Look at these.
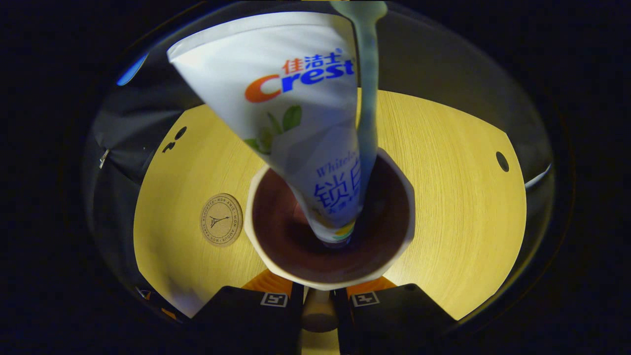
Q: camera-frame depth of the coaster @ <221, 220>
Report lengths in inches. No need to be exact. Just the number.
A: 8
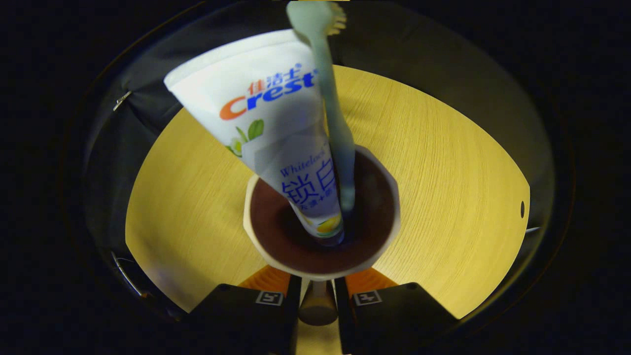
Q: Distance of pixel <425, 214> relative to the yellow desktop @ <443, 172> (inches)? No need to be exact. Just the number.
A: 3
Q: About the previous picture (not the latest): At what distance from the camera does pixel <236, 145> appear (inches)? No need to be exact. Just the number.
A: 10
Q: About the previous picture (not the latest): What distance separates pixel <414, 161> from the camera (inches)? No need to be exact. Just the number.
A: 8
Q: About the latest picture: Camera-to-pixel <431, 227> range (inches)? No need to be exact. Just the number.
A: 6
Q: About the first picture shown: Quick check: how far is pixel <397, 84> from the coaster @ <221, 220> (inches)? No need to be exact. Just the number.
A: 16
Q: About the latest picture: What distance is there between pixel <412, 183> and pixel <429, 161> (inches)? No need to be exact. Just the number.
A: 2
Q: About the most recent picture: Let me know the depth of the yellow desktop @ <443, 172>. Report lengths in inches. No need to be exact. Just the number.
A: 7
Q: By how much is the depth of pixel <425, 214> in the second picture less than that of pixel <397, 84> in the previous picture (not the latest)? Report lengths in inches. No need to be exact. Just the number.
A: 2
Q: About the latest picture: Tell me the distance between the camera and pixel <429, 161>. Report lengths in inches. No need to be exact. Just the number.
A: 7
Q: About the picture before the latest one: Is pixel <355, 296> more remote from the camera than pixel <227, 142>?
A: nope
